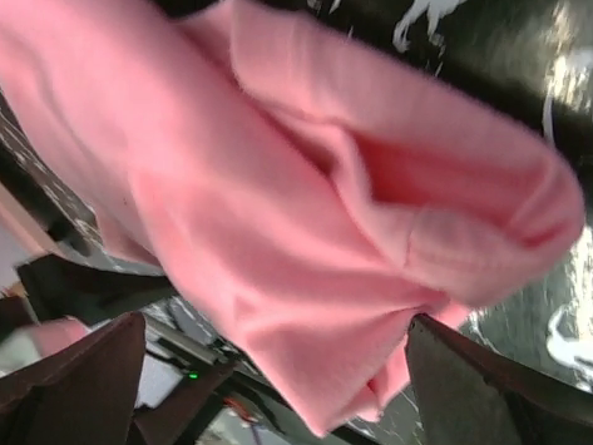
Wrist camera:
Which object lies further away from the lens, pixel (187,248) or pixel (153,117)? Pixel (187,248)
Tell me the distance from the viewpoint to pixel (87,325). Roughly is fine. 26 cm
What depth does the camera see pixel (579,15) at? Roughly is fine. 9 cm
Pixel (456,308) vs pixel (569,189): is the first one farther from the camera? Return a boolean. True
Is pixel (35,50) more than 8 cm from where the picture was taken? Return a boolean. True
